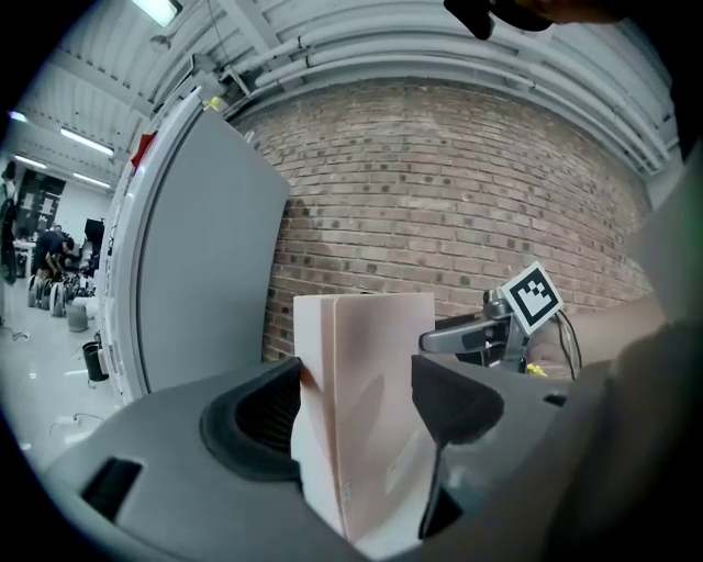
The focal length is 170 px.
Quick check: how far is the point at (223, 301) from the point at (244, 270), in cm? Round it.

13 cm

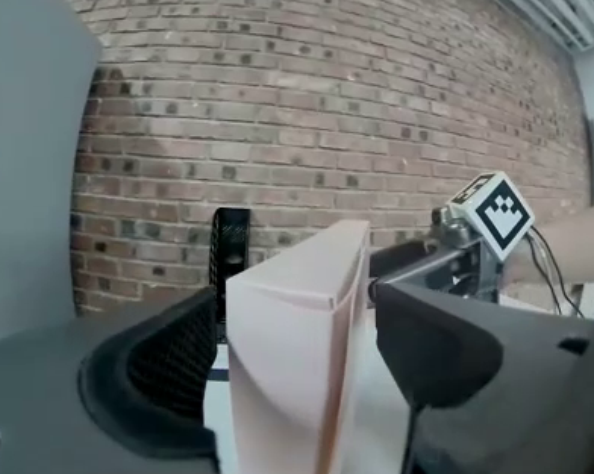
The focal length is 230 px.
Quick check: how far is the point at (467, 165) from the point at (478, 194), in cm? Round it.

76 cm

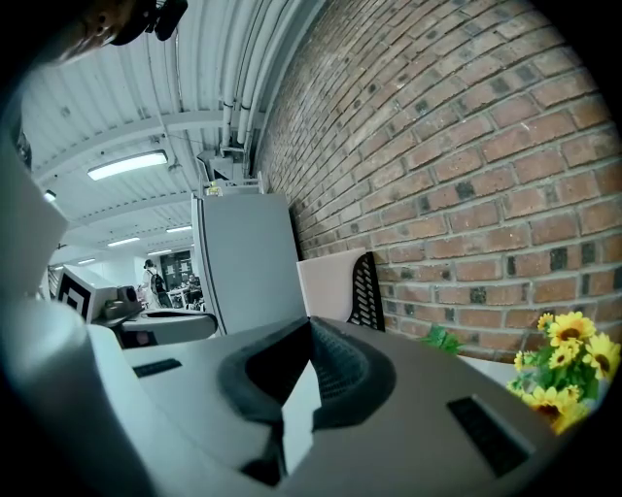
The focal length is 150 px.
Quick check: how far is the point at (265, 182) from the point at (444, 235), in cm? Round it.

161 cm

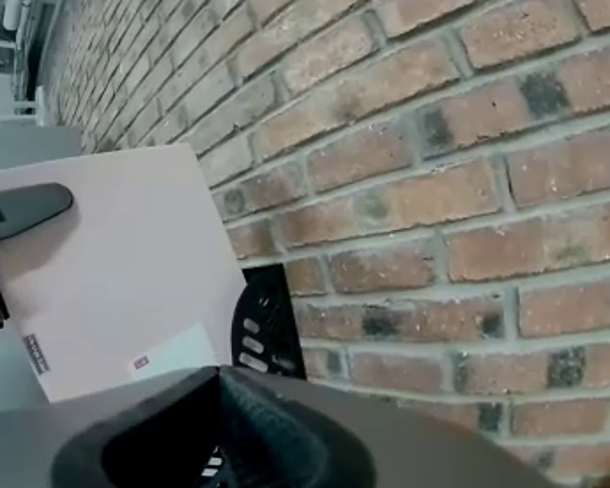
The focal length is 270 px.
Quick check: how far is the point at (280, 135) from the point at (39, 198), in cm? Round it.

26 cm

